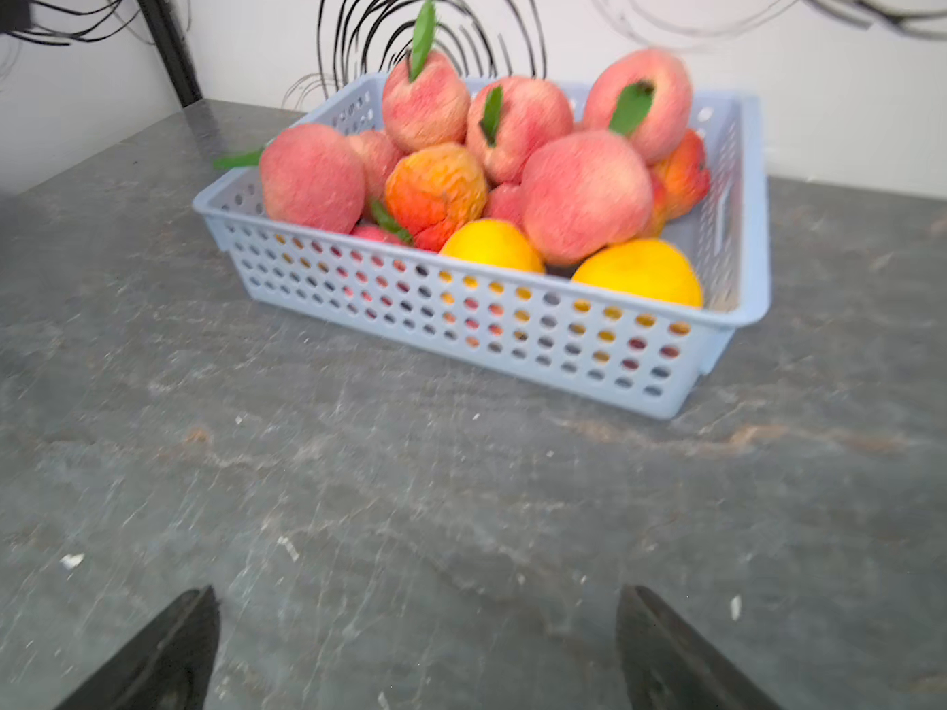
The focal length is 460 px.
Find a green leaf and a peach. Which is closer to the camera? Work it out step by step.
Green leaf: at (637, 97), depth ~ 28.3 cm
Peach: at (587, 188), depth ~ 24.4 cm
Depths: 24.4 < 28.3
Closer: peach
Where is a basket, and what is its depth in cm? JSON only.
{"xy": [609, 346], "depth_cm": 23.7}
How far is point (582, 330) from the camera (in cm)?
24.2
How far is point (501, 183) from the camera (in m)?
0.33
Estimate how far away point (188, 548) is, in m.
0.24
